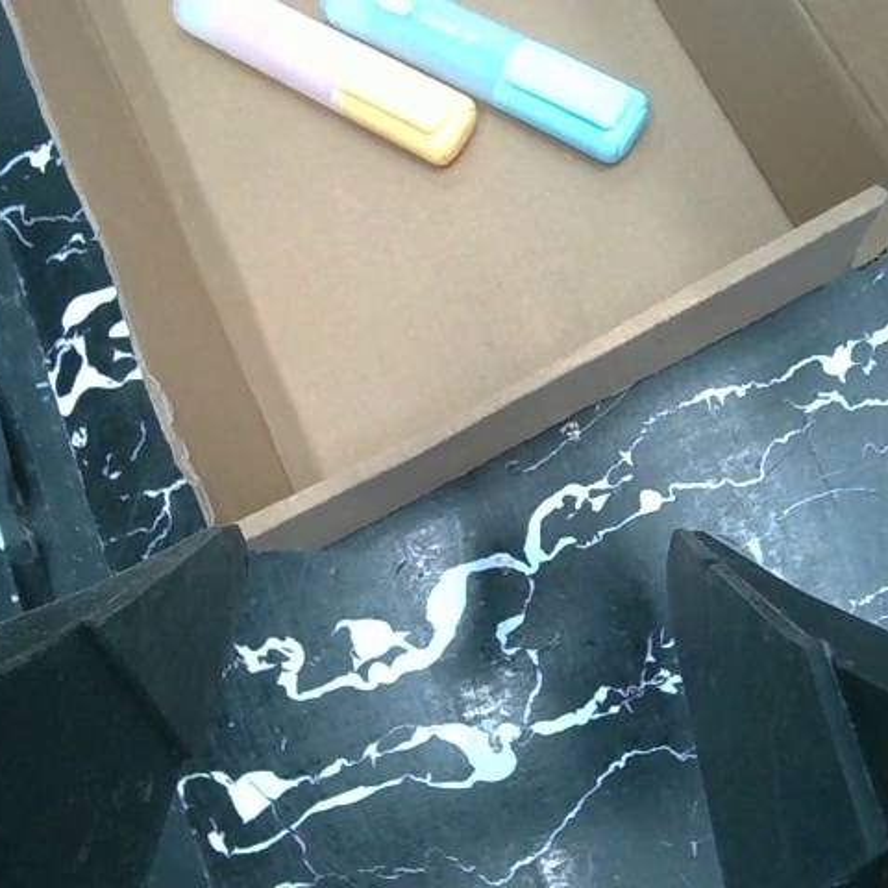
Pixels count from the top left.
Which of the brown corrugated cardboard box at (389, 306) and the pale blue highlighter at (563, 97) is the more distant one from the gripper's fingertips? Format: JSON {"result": "pale blue highlighter"}
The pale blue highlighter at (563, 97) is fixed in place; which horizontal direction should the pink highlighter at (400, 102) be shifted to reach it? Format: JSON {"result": "right"}
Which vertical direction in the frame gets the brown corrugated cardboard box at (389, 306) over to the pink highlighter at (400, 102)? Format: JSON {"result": "up"}
